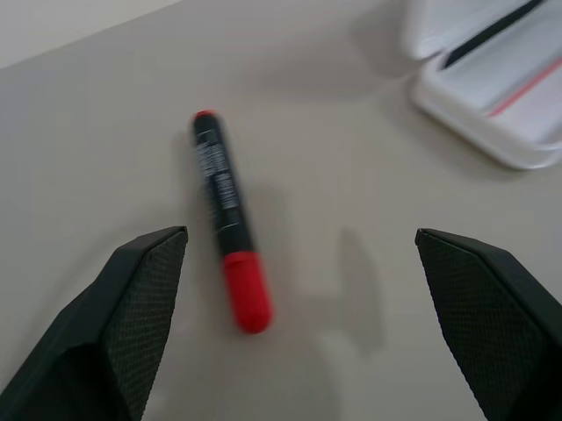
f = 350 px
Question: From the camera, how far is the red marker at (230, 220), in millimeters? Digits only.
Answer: 158

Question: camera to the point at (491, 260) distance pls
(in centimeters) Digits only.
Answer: 7.2

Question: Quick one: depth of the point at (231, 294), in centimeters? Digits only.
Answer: 14.4

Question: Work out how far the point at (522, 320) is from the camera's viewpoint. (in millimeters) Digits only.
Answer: 61

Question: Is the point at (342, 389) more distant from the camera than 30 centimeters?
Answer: No

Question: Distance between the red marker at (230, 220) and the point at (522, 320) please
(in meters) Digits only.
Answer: 0.119

